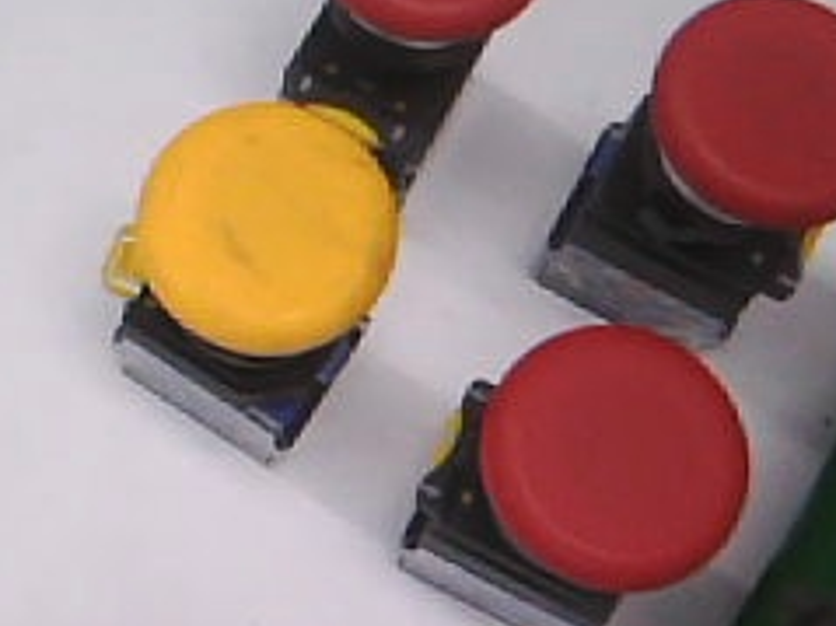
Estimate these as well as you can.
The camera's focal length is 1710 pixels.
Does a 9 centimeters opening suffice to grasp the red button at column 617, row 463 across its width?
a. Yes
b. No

a. Yes

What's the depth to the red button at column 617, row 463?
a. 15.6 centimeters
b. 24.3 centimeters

b. 24.3 centimeters

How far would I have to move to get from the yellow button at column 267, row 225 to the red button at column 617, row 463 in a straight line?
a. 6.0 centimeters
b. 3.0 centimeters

a. 6.0 centimeters

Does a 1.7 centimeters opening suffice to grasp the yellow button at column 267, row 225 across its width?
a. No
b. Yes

a. No

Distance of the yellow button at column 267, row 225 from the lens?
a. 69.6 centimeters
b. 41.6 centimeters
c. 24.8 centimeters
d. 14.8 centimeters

c. 24.8 centimeters

